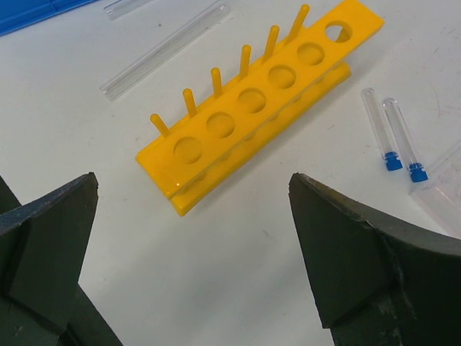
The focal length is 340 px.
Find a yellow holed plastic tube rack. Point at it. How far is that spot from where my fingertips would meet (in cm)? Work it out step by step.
Where the fingertips would meet: pixel (192, 181), depth ~ 14.9 cm
Yellow holed plastic tube rack: pixel (224, 130), depth ~ 26.3 cm
Ahead = object depth - fingertip depth = 26.3 - 14.9 = 11.4 cm
Right of the fingertips ~ 2.4 cm
Down from the fingertips ~ -2.7 cm
Total distance = sqrt(ahead**2 + right**2 + down**2) = sqrt(11.4**2 + 2.4**2 + (-2.7)**2) = 12.0 cm
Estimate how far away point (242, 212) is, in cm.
32.4
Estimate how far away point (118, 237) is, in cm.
32.8
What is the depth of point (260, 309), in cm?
29.6
